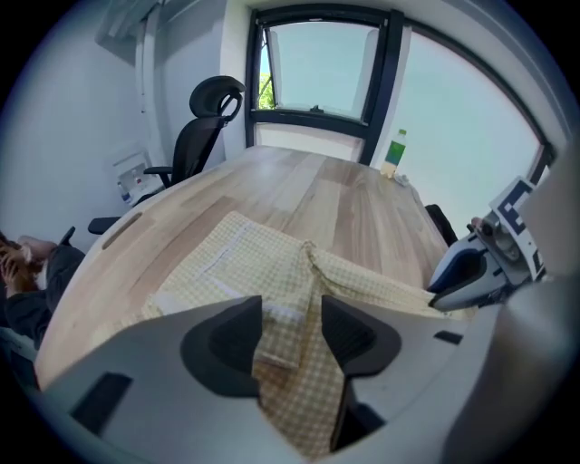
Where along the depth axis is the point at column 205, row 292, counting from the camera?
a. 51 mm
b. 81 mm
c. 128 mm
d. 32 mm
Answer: c
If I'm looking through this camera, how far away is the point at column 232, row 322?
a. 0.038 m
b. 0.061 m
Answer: b
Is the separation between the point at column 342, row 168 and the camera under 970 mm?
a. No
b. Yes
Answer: b
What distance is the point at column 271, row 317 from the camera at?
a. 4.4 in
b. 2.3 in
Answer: a
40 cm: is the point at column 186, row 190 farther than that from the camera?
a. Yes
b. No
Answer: b
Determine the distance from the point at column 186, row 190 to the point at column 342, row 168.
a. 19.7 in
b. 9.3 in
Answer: a
